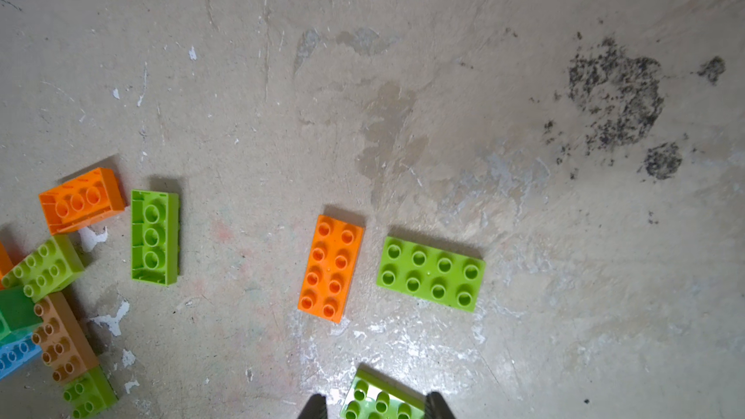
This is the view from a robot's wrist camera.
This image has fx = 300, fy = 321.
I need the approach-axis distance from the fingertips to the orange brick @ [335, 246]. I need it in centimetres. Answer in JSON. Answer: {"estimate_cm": 11.1}
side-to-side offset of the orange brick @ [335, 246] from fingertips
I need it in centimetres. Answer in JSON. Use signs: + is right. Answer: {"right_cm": -2.6}
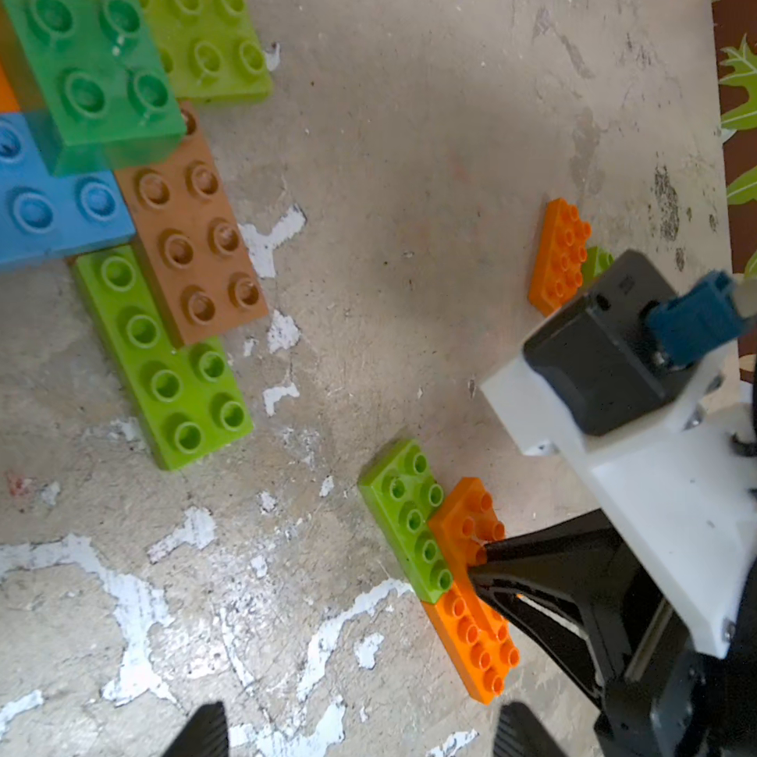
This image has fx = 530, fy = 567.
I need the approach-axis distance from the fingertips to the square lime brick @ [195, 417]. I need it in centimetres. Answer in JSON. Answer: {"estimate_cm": 8.8}
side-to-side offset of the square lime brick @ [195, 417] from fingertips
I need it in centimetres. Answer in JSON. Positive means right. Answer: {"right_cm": -5.5}
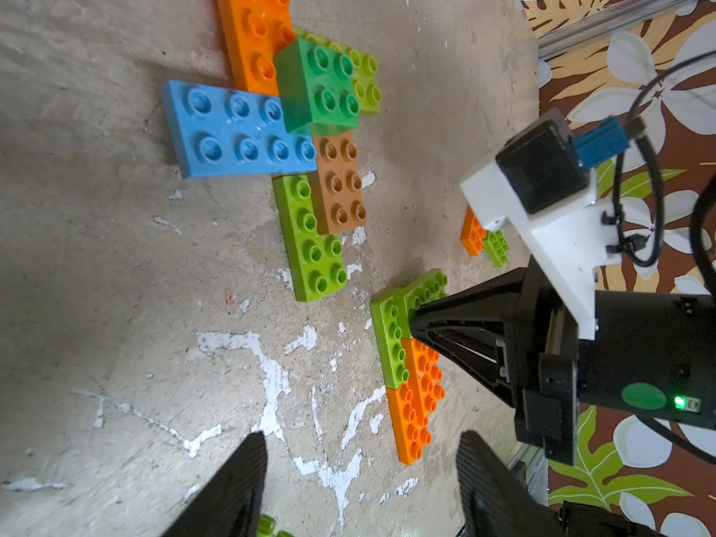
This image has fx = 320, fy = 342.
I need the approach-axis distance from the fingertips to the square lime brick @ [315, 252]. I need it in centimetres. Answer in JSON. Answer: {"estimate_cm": 9.8}
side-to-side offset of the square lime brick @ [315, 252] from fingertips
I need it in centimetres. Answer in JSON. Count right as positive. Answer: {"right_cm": -2.8}
